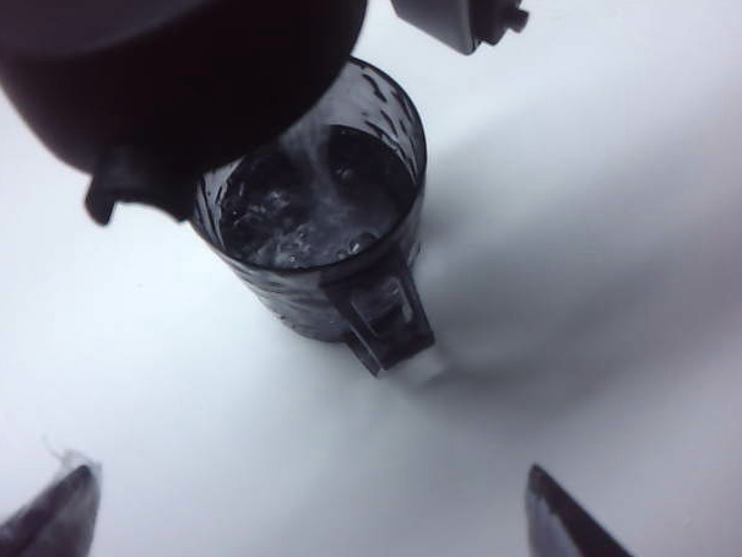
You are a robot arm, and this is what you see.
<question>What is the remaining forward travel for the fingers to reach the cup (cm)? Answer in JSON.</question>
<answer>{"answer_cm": 7.3}</answer>
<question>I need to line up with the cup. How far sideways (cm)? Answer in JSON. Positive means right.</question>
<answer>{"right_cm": 0.1}</answer>
